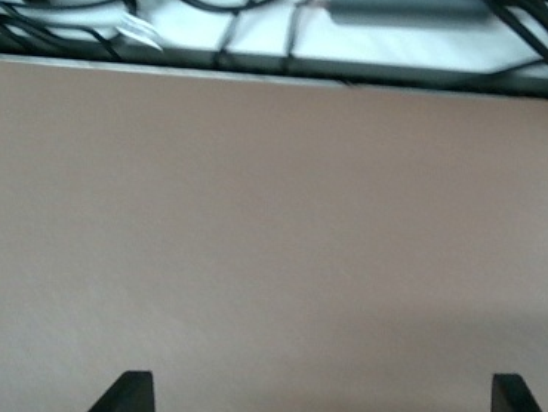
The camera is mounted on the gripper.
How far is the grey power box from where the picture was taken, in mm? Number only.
312
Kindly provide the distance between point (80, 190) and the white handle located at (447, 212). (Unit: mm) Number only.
white handle not found
